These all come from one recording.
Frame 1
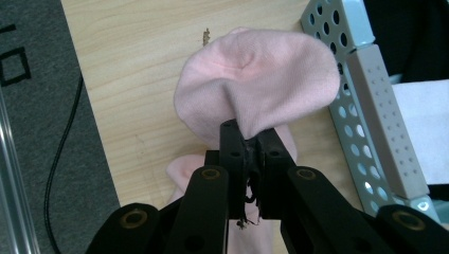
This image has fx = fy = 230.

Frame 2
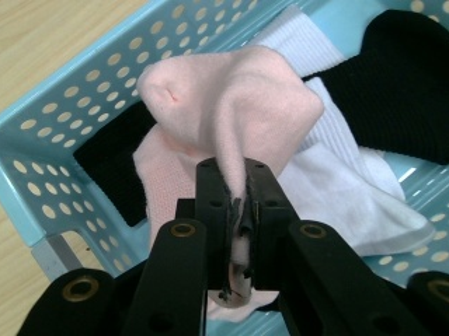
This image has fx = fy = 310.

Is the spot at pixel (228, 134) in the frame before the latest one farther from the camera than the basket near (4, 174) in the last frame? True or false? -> false
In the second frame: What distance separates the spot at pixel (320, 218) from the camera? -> 205 mm
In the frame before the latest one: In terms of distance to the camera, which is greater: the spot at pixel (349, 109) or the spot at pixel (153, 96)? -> the spot at pixel (153, 96)
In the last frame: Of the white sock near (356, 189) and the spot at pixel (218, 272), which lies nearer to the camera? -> the spot at pixel (218, 272)
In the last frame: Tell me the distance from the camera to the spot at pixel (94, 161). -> 216 mm
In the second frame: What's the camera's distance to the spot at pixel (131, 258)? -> 209 mm
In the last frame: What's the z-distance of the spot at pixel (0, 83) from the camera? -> 234 mm
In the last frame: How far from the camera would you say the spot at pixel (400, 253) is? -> 200 mm
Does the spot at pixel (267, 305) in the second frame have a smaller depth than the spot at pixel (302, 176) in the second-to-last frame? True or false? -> false
